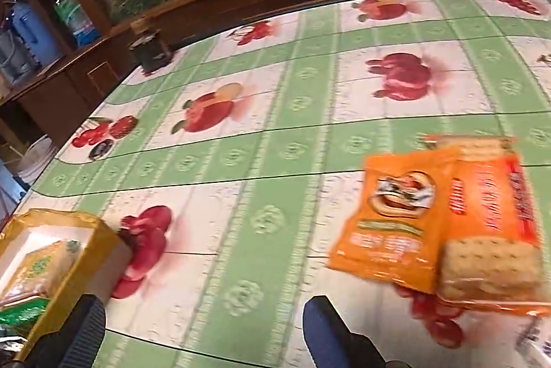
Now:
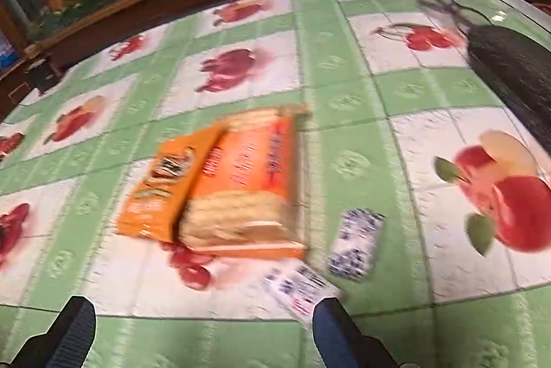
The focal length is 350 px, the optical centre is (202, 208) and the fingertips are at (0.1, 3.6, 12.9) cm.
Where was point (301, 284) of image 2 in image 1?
out of view
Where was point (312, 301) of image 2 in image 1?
out of view
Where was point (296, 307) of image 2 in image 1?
out of view
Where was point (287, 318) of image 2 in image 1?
out of view
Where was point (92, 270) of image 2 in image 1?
[299, 313]
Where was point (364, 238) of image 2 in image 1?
out of view
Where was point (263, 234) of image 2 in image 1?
[524, 290]
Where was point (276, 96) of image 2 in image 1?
[472, 118]
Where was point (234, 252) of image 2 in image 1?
[489, 306]
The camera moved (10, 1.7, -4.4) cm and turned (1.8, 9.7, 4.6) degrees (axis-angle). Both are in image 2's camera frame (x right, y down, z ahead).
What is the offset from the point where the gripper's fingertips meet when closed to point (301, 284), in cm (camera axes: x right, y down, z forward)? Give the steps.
Same point in image 1: out of view, so can't triangulate
Depth by eye ≈ 14.7 cm
Right of the camera ≈ 4.4 cm
Down from the camera ≈ 3.4 cm
Offset = (right, down, depth) − fingertips = (4.4, 3.4, 14.7) − (0.1, 3.6, 12.9) = (4.3, -0.2, 1.8) cm
Would the fingertips close on that exact spot? no
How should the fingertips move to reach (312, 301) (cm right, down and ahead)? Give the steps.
Same point in image 1: out of view, so can't triangulate
Depth by eye ≈ 13.9 cm
Right of the camera ≈ 4.6 cm
Down from the camera ≈ 3.9 cm
Offset = (right, down, depth) − fingertips = (4.6, 3.9, 13.9) − (0.1, 3.6, 12.9) = (4.5, 0.3, 1.0) cm
Would the fingertips close on that exact spot? maybe
